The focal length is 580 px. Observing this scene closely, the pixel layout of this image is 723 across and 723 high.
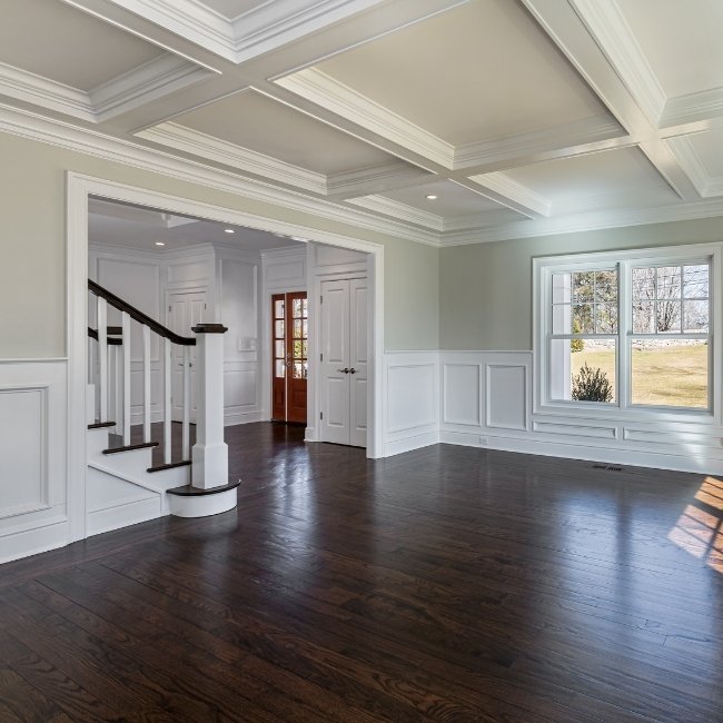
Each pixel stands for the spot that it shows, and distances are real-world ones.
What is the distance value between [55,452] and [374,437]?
3503mm

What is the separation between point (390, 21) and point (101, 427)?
306cm

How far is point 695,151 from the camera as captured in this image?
4.45 m

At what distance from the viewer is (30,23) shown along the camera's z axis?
270 centimetres

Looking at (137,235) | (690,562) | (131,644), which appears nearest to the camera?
(131,644)

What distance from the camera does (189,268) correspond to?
902 centimetres

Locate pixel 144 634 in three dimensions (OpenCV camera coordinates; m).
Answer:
(-0.96, 1.21, 2.56)

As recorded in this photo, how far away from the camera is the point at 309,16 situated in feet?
8.21

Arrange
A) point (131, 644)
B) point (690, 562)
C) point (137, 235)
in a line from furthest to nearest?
point (137, 235), point (690, 562), point (131, 644)

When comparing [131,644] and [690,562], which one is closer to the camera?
[131,644]

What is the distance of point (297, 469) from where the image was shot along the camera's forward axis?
584cm

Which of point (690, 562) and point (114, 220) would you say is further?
point (114, 220)

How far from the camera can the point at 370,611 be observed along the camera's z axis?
2793 mm

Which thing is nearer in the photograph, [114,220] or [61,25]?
[61,25]

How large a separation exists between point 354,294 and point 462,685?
17.9ft

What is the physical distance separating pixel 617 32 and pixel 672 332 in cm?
393

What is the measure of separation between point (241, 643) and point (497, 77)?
3.17m

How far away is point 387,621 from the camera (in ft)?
8.85

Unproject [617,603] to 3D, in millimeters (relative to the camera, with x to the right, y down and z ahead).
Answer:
(1266, 1195, 2852)

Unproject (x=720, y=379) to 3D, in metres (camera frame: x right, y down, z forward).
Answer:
(3.45, 0.18, 5.56)

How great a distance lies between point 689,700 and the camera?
6.82 ft

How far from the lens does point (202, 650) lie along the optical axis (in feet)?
7.98

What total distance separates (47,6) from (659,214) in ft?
17.9
